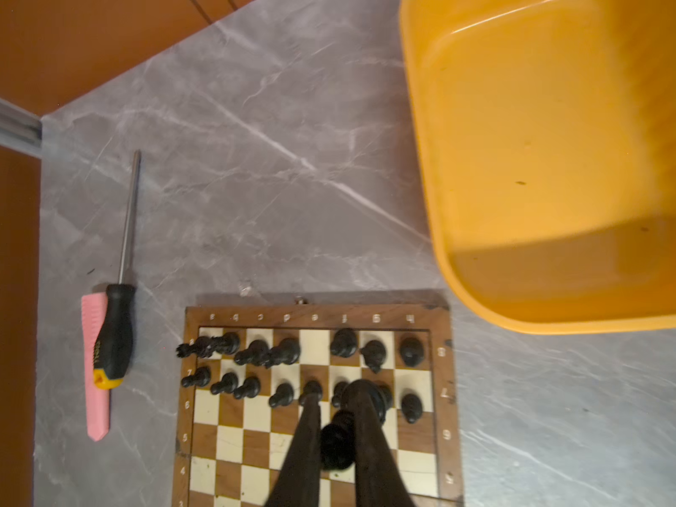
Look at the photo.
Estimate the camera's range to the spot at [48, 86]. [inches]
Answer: 15.5
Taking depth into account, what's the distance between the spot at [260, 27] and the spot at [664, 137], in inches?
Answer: 14.5
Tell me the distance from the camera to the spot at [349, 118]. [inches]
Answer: 10.5
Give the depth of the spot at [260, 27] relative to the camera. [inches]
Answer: 12.4
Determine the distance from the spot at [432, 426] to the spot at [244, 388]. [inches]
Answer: 5.6
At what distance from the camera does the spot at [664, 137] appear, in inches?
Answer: 7.3
